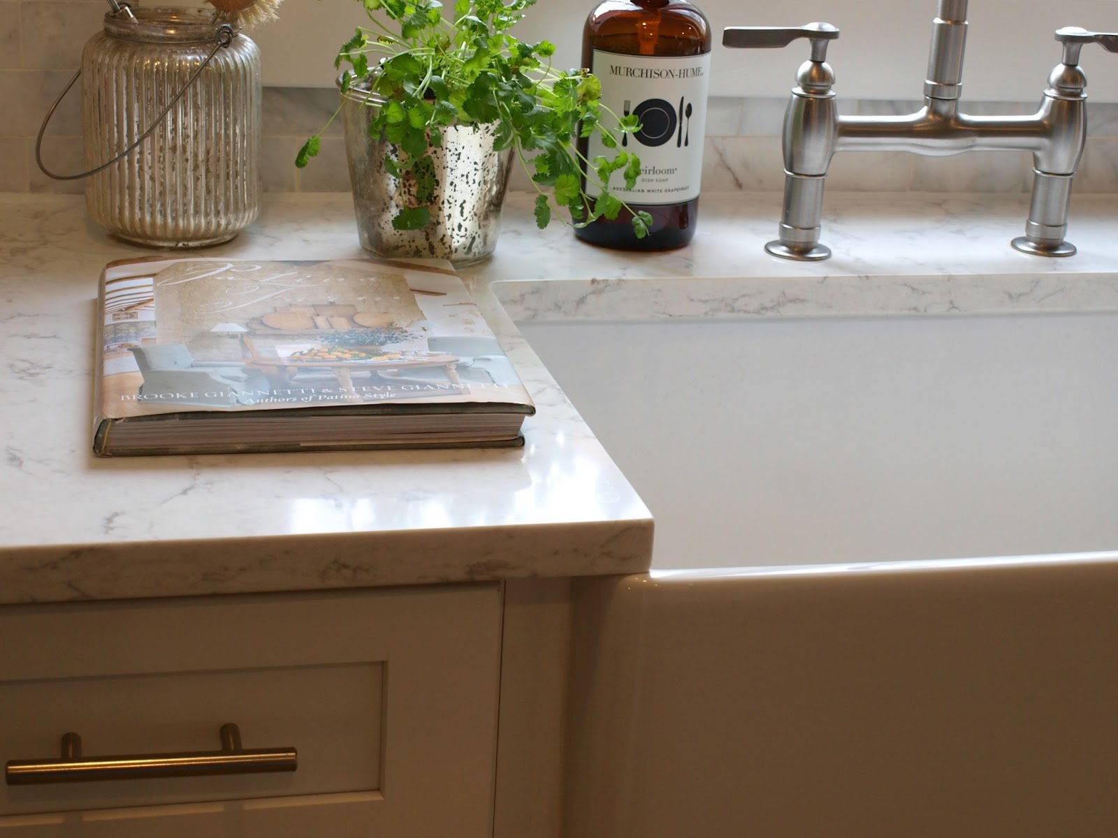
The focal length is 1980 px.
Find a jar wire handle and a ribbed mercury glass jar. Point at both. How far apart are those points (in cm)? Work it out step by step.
Jar wire handle: pixel (218, 44), depth: about 138.7 cm
Ribbed mercury glass jar: pixel (189, 137), depth: about 140.3 cm
Gap across the image: about 6.7 cm
Depth gap = 140.3 - 138.7 = 1.6 cm
Distance = sqrt(gap across the image^2 + depth gap^2) = sqrt(6.7^2 + 1.6^2) = 6.9 cm
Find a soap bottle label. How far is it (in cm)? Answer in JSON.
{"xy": [659, 123], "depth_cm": 148.0}
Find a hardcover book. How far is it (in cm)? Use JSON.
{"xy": [298, 357], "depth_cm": 118.8}
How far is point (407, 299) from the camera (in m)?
1.306
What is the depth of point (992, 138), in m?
1.582
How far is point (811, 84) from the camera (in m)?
1.520
